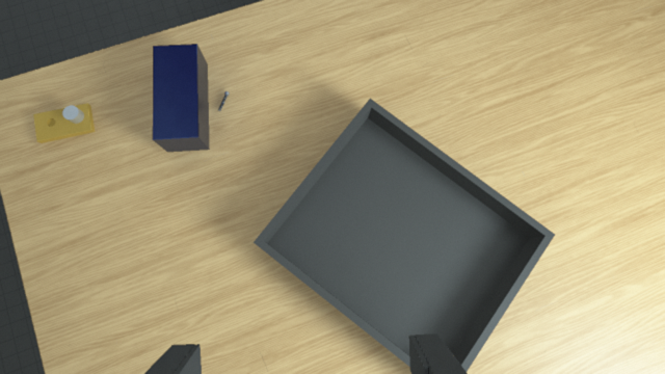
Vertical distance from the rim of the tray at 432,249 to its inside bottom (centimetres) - 4 cm
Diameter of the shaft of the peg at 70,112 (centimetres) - 2 cm
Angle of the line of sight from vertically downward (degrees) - 12 degrees
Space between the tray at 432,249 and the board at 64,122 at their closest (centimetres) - 25 cm
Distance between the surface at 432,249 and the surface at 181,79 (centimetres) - 36 cm
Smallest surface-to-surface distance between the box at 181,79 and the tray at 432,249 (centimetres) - 12 cm
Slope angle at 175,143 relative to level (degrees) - 89 degrees
